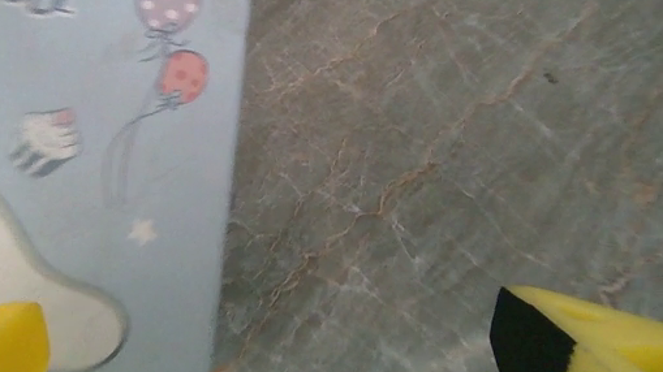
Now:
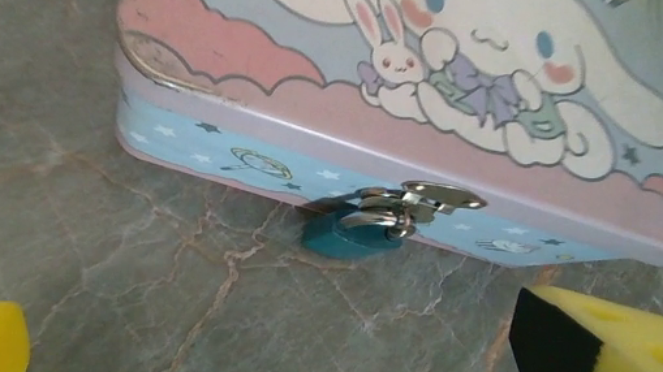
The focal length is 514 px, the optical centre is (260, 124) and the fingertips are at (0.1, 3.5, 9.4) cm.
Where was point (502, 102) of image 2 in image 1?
out of view
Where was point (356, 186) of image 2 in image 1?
out of view
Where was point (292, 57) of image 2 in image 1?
out of view
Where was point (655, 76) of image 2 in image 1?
[97, 264]
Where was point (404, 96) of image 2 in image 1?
out of view
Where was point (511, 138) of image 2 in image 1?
out of view
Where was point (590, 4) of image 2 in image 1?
[0, 184]
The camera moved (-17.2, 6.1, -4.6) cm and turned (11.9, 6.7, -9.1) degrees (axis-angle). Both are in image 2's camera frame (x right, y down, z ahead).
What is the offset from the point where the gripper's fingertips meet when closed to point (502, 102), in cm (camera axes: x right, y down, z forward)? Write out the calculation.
In image 1: out of view, so can't triangulate
Estimated depth ~ 12.8 cm
Right of the camera = (x - centre x) * depth / focal length = (502 - 260) * 12.8 / 514 = 6.0 cm
Down from the camera = (y - centre y) * depth / focal length = (102 - 124) * 12.8 / 514 = -0.5 cm
From the fingertips = (right, down, depth) - fingertips = (6.0, -0.5, 12.8) - (0.1, 3.5, 9.4) = (5.9, -4.0, 3.4) cm
Would the fingertips close on that exact spot? no
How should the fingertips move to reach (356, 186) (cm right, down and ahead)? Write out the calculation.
In image 1: out of view, so can't triangulate
Estimated depth ~ 14.0 cm
Right of the camera = (x - centre x) * depth / focal length = (356 - 260) * 14.0 / 514 = 2.6 cm
Down from the camera = (y - centre y) * depth / focal length = (186 - 124) * 14.0 / 514 = 1.7 cm
From the fingertips = (right, down, depth) - fingertips = (2.6, 1.7, 14.0) - (0.1, 3.5, 9.4) = (2.5, -1.8, 4.6) cm
Would the fingertips close on that exact spot? no
